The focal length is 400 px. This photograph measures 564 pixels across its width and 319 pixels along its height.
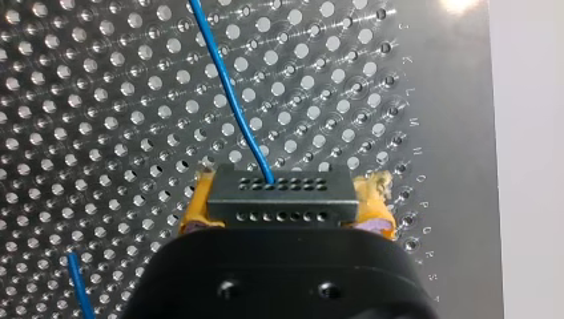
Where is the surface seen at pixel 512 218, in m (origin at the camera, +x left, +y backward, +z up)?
(-0.180, -0.317, -0.038)

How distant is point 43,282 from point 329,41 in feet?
0.98

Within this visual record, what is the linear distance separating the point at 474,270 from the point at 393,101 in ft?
0.51

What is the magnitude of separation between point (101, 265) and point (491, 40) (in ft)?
1.11

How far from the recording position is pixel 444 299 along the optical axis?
33.6cm

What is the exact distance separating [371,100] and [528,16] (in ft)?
0.38

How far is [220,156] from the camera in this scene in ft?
0.94

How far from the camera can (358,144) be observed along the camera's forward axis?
0.30 metres

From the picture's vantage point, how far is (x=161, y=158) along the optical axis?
288 mm

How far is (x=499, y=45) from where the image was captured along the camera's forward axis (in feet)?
0.91

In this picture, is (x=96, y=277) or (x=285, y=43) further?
(x=96, y=277)

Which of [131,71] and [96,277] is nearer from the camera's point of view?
[131,71]

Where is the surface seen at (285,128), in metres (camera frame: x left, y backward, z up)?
(-0.001, -0.284, 0.030)

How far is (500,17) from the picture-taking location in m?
0.27

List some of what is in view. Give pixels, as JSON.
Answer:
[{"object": "blue cable", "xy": [233, 105]}, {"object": "black connector", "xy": [280, 196]}]

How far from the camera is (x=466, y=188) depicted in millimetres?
302

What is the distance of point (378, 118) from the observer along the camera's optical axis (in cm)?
29.1
